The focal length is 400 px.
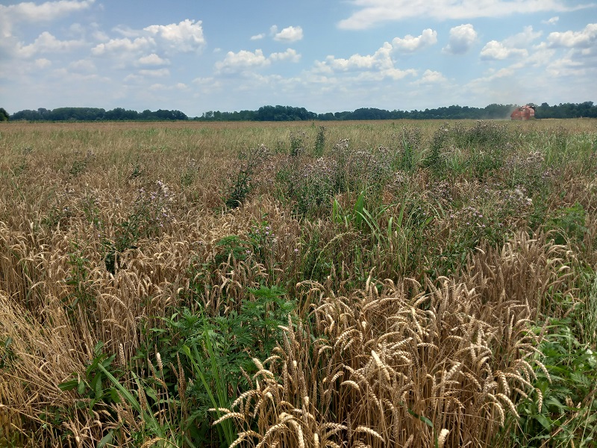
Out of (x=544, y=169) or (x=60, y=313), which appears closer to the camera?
(x=60, y=313)

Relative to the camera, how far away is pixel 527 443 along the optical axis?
6.79ft

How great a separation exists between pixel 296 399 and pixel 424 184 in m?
5.14

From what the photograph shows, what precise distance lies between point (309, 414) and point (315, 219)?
3479 millimetres

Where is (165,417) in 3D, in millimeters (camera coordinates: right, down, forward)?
(-670, 974, 2025)

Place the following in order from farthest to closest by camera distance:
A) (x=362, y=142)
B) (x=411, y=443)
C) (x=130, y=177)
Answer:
(x=362, y=142) → (x=130, y=177) → (x=411, y=443)

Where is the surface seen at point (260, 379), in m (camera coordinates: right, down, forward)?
(-0.21, 0.84, 2.18)

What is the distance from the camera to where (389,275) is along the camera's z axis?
359 cm

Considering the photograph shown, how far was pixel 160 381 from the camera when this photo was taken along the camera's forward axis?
2.06 m

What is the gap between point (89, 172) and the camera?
27.2 ft

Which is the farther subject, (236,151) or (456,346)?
(236,151)

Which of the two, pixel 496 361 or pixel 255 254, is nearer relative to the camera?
pixel 496 361

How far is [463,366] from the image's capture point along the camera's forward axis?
2254 mm

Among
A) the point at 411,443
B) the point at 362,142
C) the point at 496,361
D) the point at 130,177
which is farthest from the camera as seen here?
the point at 362,142

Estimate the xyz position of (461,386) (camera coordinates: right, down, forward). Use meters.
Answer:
(0.89, 0.89, 2.20)

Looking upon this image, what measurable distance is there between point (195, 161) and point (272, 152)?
2614 mm

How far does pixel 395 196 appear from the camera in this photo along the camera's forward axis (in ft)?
18.4

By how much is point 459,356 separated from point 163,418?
168 centimetres

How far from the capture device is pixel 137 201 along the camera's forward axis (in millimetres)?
4520

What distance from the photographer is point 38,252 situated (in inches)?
167

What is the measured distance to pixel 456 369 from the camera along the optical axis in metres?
1.74

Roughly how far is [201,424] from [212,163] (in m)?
7.51

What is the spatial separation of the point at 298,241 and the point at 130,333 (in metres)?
1.89
